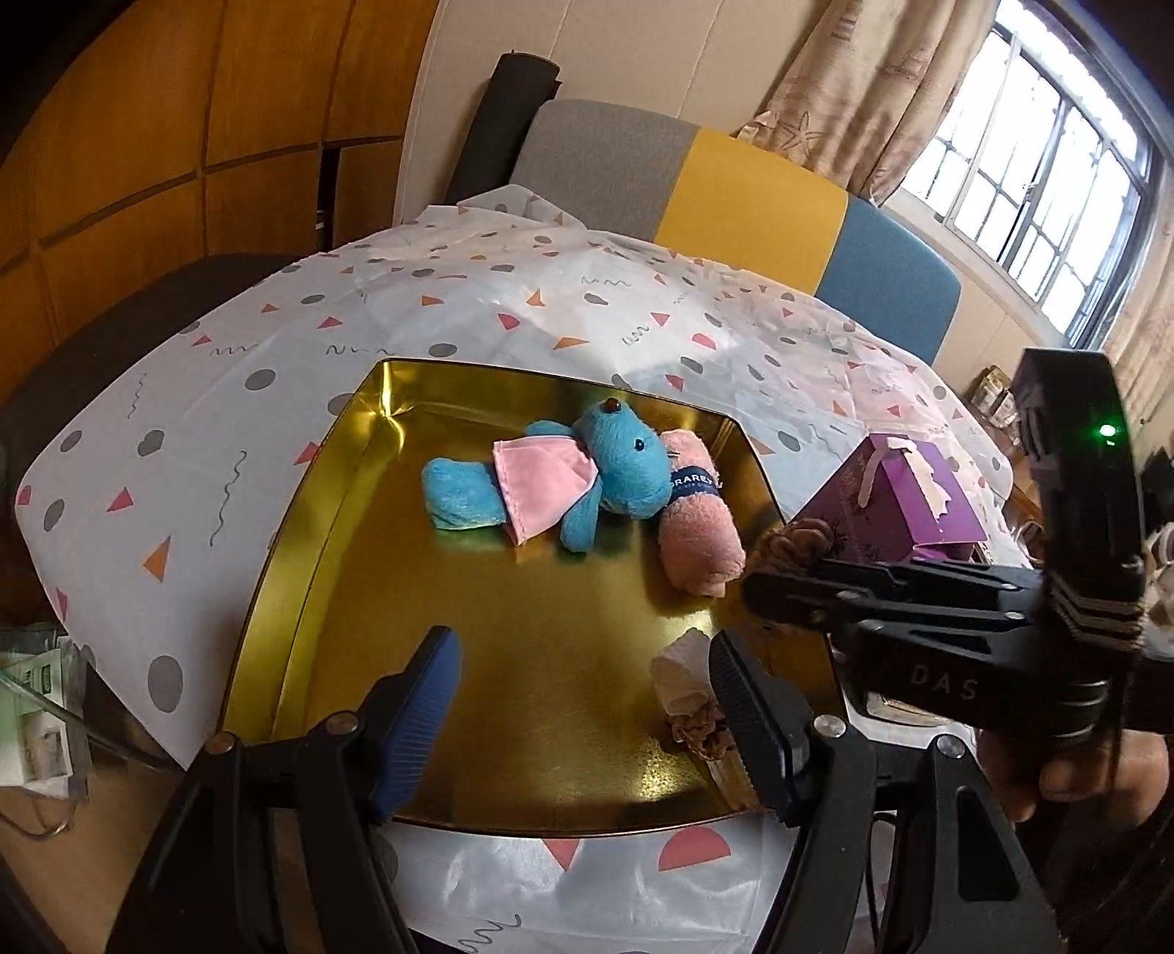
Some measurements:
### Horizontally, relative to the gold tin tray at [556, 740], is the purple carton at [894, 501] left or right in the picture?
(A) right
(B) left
A

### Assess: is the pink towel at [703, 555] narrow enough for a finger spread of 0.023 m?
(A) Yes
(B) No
B

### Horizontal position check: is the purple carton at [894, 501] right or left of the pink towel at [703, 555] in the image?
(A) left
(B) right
B

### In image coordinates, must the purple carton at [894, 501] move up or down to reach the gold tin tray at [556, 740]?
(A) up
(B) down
B

